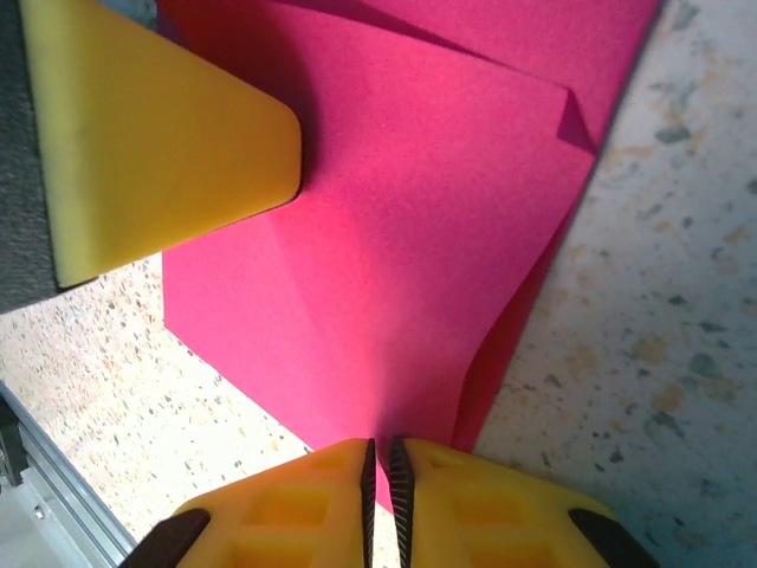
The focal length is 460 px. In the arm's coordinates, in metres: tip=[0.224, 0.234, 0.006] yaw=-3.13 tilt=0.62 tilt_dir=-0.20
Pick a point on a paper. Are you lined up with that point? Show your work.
Paper: at (348, 304)
Where the gripper would land, going straight down: (390, 457)
Gap right in the image ≈ -0.010 m
Gap up in the image ≈ 0.031 m
Image right, in the arm's axes = (cos(yaw), sin(yaw)) = (cos(-3.13), sin(-3.13)) = (-1.000, -0.012)
Image up, in the arm's axes = (-sin(yaw), cos(yaw)) = (0.012, -1.000)
Move = gap right × image right + gap up × image up = -0.010 × (-1.000, -0.012) + 0.031 × (0.012, -1.000) = (0.010, -0.031) m
New position = tip + move = (0.224, 0.234) + (0.010, -0.031) = (0.234, 0.203) m
Distance to move = √(0.010² + (-0.031)²) = 0.033 m
Lined up (within 0.02 m)? 0.033 ≥ 0.02, so no
